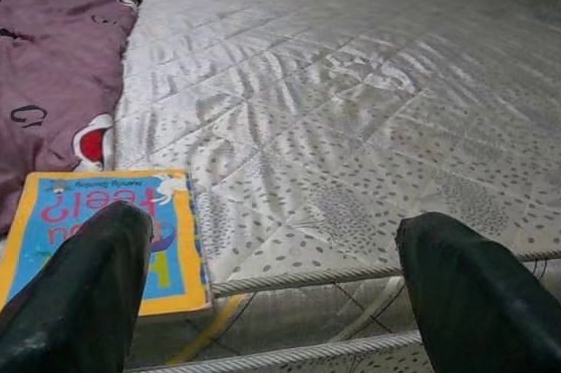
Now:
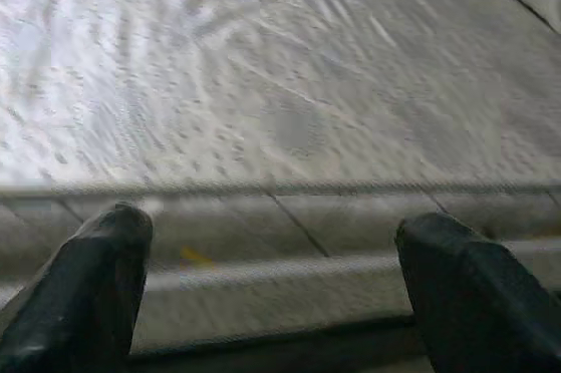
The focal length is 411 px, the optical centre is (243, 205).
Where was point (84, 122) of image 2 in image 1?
[321, 219]
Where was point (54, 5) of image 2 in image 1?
[257, 127]
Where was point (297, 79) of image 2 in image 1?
[459, 164]
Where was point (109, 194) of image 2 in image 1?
[362, 273]
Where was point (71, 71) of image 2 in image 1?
[292, 179]
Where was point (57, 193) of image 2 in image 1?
[327, 275]
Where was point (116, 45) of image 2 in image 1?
[313, 153]
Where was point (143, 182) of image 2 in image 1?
[381, 263]
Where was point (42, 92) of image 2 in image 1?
[281, 198]
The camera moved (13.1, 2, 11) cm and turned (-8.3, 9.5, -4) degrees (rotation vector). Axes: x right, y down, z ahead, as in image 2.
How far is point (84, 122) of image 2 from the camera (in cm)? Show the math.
In image 1: (321, 219)
Lens distortion: small
Corrected for the turn = (321, 219) rotated by (8.3, -9.5, 4) degrees = (253, 162)
Disparity in x = 253 - 84 = 169 px
Pixels from centre = 253 - 243 = 10 px
Depth = (focal length × move right - pixels from centre × move ahead) / disparity = (411 × 13.1 - 10 × 11) / 169 = (5384.1 - 110) / 169 = 5274.1 / 169 = 31.2 cm
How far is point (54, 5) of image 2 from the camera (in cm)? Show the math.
In image 1: (257, 127)
Lens distortion: small
Corrected for the turn = (257, 127) rotated by (8.3, -9.5, 4) degrees = (196, 61)
Disparity in x = 196 - 54 = 142 px
Pixels from centre = 196 - 243 = -47 px
Depth = (focal length × move right - pixels from centre × move ahead) / disparity = (411 × 13.1 - (-47) × 11) / 142 = (5384.1 - (-517)) / 142 = 5901.1 / 142 = 41.6 cm
